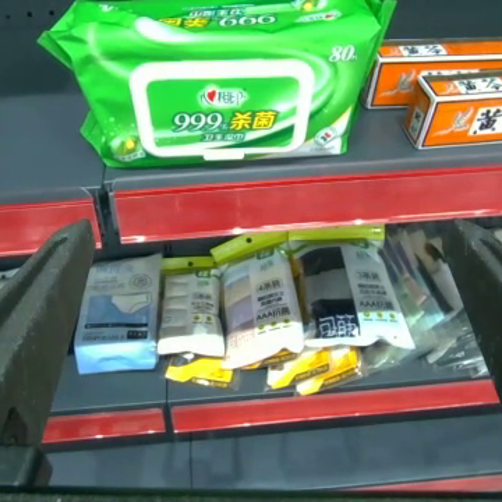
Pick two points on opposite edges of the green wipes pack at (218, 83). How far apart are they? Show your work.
Real size: about 18.4 cm
Edges: (78, 83), (364, 83)
Apparent size = 364 - 78 = 286 px
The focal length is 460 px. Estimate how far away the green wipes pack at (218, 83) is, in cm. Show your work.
Depth = focal length * real size / apparent size = 460 * 18.4 / 286 = 29.6 cm
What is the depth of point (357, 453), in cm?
75.7
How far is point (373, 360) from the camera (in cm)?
64.7
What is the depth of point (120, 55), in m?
0.27
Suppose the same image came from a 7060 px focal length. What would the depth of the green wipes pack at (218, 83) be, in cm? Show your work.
Depth = focal length * real size / apparent size = 7060 * 18.4 / 286 = 454.2 cm
